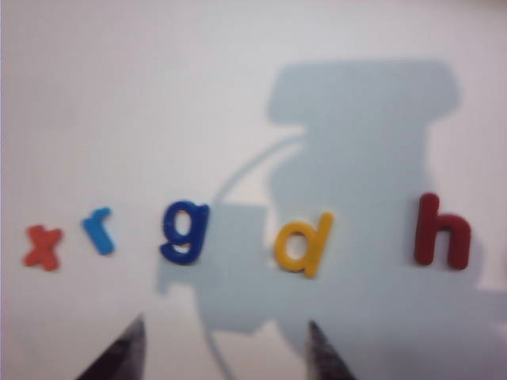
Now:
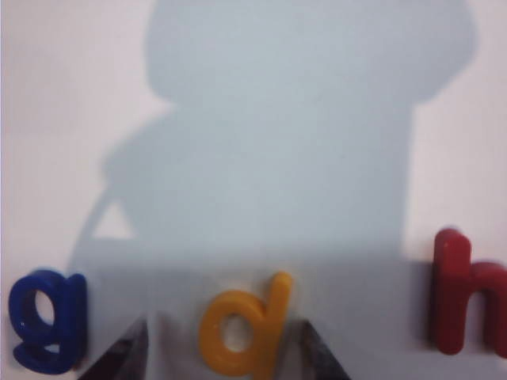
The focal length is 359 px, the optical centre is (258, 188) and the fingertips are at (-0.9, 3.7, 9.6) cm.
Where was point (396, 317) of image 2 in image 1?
[393, 243]
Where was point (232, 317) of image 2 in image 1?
[295, 235]
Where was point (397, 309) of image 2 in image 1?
[394, 239]
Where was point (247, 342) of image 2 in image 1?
[303, 252]
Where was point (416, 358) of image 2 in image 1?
[403, 270]
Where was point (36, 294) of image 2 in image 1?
[178, 215]
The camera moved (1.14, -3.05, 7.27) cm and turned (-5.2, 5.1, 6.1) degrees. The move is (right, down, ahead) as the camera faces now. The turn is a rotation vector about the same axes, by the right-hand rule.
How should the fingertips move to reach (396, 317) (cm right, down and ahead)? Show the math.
Match in image 1: (393, 243)
Lens distortion: small
With the camera's turn undone = (393, 243) rotated by (5.2, -5.1, -6.1) degrees = (360, 197)
Parallax in y = 197 - 317 = -120 px
Pixels from centre = 197 - 188 = 9 px
Depth = (focal length * move down - pixels from centre * move ahead) / parallax = (359 * (-3.05) - 9 * 7.27) / (-120) = (-1094.95 - 65.43) / (-120) = -1160.38 / (-120) = 9.7 cm
Right of the camera = (x - centre x) * depth / focal length = (396 - 258) * 9.7 / 359 = 3.7 cm
Down from the camera = (y - centre y) * depth / focal length = (317 - 188) * 9.7 / 359 = 3.5 cm
From the fingertips = (right, down, depth) - fingertips = (3.7, 3.5, 9.7) - (-0.9, 3.7, 9.6) = (4.6, -0.2, 0.1) cm
If I closed now, would that point be between the fingertips? maybe
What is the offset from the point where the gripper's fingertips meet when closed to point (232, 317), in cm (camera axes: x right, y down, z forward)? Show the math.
Match in image 1: (295, 235)
Lens distortion: small
With the camera's turn undone = (295, 235) rotated by (5.2, -5.1, -6.1) degrees = (266, 200)
Parallax in y = 200 - 317 = -117 px
Pixels from centre = 200 - 188 = 12 px
Depth = (focal length * move down - pixels from centre * move ahead) / parallax = (359 * (-3.05) - 12 * 7.27) / (-117) = (-1094.95 - 87.24) / (-117) = -1182.19 / (-117) = 10.1 cm
Right of the camera = (x - centre x) * depth / focal length = (232 - 258) * 10.1 / 359 = -0.7 cm
Down from the camera = (y - centre y) * depth / focal length = (317 - 188) * 10.1 / 359 = 3.6 cm
From the fingertips = (right, down, depth) - fingertips = (-0.7, 3.6, 10.1) - (-0.9, 3.7, 9.6) = (0.2, -0.1, 0.5) cm
If I closed now, would that point be between the fingertips? maybe
